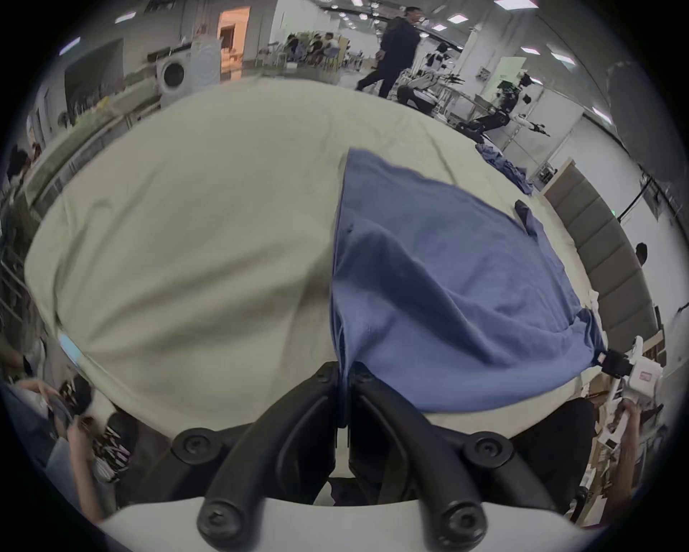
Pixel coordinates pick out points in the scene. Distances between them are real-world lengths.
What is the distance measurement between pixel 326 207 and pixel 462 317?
172 mm

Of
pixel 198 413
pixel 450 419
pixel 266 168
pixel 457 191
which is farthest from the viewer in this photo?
pixel 457 191

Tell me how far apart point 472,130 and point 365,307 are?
290.6 centimetres

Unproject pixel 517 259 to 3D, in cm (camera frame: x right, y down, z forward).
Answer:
(28.5, -2.9, 25.6)

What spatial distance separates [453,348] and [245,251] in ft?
0.653

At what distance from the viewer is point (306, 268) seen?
164 mm

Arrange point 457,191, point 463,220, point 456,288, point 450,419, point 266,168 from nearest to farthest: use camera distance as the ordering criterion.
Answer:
point 450,419 < point 456,288 < point 266,168 < point 463,220 < point 457,191

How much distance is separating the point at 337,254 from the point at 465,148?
75.9 cm

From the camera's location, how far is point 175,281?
0.415 feet

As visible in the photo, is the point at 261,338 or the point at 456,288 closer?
the point at 261,338

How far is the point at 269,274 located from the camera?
0.153 m

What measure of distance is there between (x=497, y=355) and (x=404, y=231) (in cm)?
16.7

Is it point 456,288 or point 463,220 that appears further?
point 463,220

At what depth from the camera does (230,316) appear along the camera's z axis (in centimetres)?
12.9

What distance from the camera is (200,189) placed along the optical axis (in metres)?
0.180

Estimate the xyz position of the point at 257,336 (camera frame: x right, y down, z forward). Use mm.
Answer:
(-60, 41, 128)

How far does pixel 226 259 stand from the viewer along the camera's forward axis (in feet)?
0.488

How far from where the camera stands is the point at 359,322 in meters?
0.143

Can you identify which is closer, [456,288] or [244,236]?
[244,236]

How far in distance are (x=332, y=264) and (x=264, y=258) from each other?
0.057m

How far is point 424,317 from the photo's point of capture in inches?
6.44

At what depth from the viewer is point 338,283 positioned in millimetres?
163

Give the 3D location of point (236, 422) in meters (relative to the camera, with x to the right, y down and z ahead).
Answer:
(-0.069, 0.093, 0.097)
